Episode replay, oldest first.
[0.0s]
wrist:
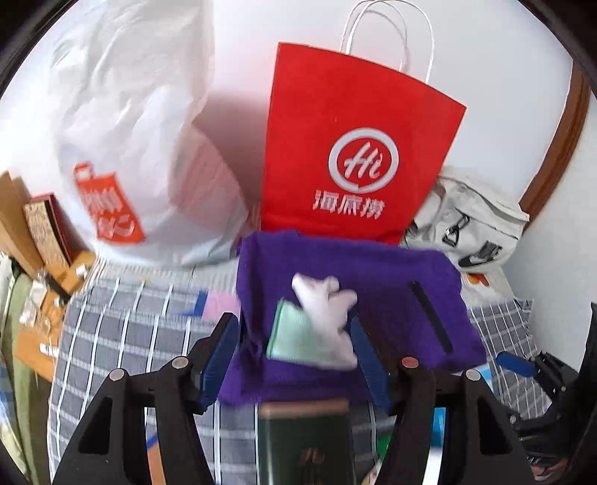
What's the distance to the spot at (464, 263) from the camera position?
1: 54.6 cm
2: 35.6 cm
2
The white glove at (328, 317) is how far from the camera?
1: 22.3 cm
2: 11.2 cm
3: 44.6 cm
1
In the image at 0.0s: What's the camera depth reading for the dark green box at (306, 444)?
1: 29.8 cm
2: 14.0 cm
2
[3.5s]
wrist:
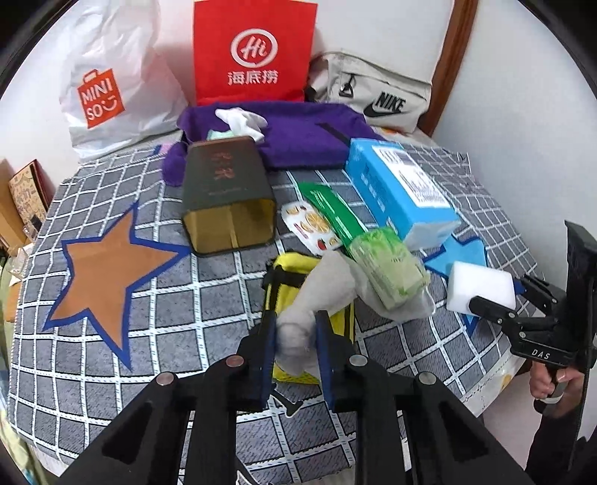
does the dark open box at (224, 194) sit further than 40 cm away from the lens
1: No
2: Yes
1
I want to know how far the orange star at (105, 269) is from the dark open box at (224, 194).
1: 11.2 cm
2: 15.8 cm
2
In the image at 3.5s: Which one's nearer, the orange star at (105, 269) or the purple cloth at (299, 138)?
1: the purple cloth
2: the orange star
2
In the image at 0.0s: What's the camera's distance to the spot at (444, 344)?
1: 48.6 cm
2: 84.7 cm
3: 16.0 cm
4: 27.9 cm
4
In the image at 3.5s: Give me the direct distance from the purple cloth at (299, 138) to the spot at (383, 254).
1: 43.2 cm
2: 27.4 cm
2
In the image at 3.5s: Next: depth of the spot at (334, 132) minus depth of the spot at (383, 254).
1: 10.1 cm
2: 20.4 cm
2
